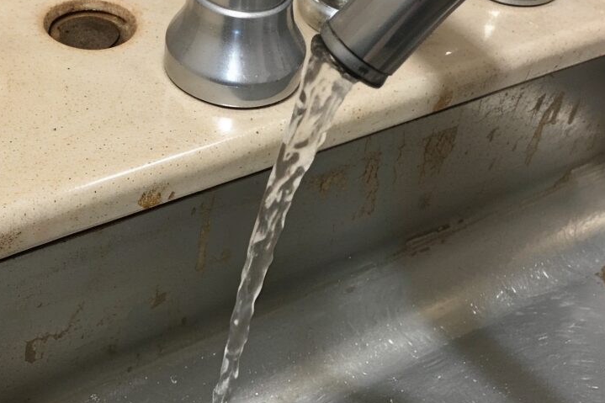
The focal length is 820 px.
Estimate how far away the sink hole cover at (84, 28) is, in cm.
51.1
